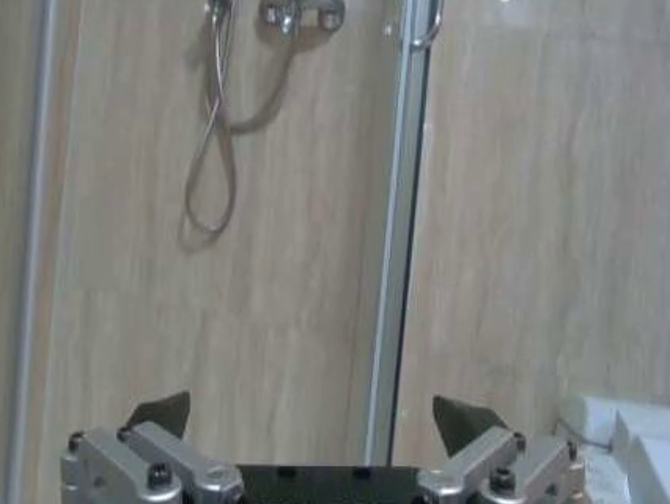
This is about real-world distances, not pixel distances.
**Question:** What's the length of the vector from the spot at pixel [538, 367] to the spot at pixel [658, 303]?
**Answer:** 0.9 feet

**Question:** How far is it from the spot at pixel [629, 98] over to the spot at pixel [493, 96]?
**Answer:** 1.0 feet

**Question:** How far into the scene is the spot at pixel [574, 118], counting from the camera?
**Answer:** 4.0 feet

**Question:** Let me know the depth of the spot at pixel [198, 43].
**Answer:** 4.0 feet

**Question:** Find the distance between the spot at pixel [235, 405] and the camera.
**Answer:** 4.0 feet

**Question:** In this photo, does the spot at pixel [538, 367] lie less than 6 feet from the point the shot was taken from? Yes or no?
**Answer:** Yes

